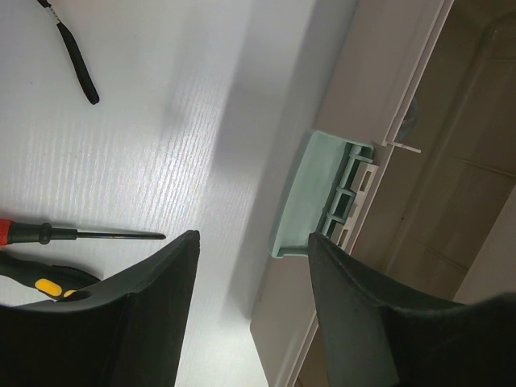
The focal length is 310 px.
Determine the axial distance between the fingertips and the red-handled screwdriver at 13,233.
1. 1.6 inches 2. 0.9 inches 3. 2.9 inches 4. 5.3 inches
1

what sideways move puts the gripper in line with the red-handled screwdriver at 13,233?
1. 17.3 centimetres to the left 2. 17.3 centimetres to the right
1

